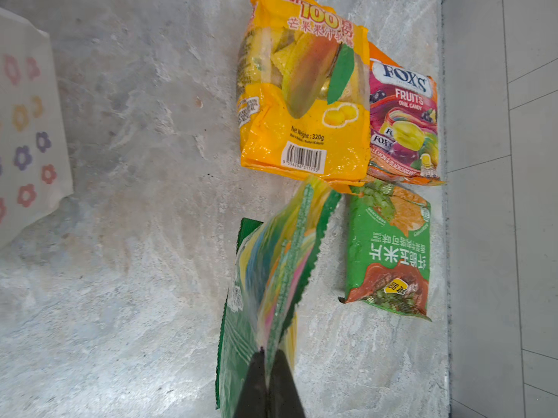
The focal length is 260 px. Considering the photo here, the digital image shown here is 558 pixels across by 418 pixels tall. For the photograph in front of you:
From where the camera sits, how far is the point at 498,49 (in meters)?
0.40

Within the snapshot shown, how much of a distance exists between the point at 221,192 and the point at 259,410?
8.62 inches

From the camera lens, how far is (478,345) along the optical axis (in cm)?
37.6

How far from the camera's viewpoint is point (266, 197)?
28.2cm

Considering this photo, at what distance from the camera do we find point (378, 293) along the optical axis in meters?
0.30

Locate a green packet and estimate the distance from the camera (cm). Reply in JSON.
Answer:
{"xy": [389, 250], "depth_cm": 29.1}

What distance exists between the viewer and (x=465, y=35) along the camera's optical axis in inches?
17.86

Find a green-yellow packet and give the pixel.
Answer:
(272,269)

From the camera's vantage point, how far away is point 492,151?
39.4 cm

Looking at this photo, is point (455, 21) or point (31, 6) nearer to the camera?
point (31, 6)

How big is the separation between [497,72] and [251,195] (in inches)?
16.12

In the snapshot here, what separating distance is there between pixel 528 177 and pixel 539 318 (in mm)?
164

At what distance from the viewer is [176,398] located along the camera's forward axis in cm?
22.6

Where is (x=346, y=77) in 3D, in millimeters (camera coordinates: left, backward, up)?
(-66, -264, 121)

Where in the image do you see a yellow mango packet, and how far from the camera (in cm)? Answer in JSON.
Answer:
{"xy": [303, 102], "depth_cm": 26.1}

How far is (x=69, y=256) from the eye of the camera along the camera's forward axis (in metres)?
0.21

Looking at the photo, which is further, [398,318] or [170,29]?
[398,318]

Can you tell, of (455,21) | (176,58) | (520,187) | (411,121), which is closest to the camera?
(176,58)

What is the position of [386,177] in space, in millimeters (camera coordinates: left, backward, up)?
(-130, -323, 34)

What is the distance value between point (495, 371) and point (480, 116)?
1.123 feet
